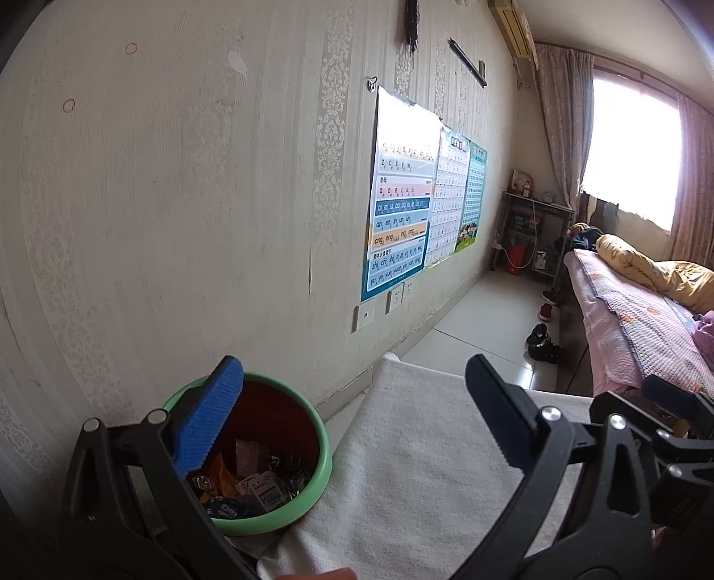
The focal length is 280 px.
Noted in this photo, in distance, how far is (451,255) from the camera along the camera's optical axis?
1.334 metres

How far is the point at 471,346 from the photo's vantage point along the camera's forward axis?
1.273 metres

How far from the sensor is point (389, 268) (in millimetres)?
866

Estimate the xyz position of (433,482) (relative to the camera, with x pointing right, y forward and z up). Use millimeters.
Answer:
(97, 260, -247)

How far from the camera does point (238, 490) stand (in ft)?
0.958

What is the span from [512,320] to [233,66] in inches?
71.05

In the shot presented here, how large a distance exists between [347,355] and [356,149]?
0.594 m

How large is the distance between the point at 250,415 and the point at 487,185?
1.800 metres

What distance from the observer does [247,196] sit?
0.421m

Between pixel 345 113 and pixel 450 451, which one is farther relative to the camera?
pixel 345 113

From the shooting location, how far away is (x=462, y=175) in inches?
45.60

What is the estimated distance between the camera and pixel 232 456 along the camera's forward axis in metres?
0.376

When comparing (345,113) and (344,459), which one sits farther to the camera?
(345,113)

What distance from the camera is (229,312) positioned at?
46.3 cm

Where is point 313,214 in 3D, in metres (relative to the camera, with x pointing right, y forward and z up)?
(-0.083, 0.552, 0.136)

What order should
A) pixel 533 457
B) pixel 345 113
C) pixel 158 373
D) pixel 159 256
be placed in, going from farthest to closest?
pixel 345 113 → pixel 158 373 → pixel 159 256 → pixel 533 457

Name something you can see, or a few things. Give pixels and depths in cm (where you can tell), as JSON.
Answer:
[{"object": "round bin", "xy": [324, 451], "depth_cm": 27.2}, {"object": "white cloth", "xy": [415, 469], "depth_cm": 27.9}, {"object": "dark shelf", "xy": [531, 232]}, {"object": "bed", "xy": [643, 321]}]

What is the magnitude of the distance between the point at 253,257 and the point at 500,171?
2063 millimetres
